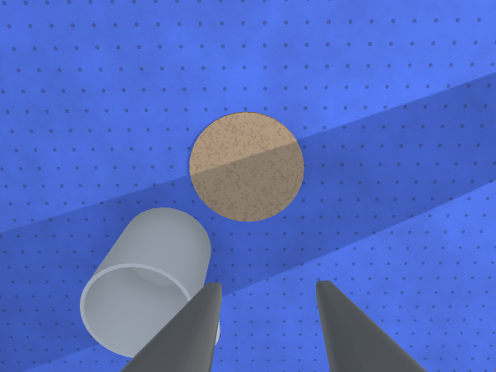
how far sideways is the coaster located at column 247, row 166 from the tool tip
[centimeters] Tell me briefly. Estimate: 1.6cm left.
Break down the path from the hand to the mug into its three gripper-frame parts. [centimeters] Answer in a sentence. Go 11.3cm left, 15.5cm down and 23.6cm forward.
On which side, left or right, of the fingers is pixel column 493, row 94? Answer in a sentence. I'm going with right.
From the tips of the fingers, how far forward along the approach axis is the coaster? [centimeters] Tell me briefly. About 25.2cm, forward only.
